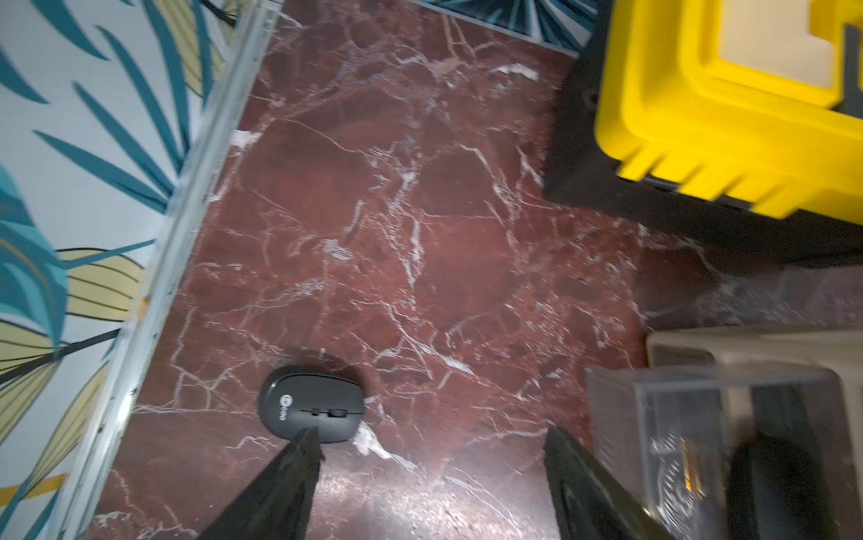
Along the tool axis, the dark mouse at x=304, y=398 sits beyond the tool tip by 13 cm.
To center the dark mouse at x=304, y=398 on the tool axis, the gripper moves 12 cm to the left and 13 cm down.
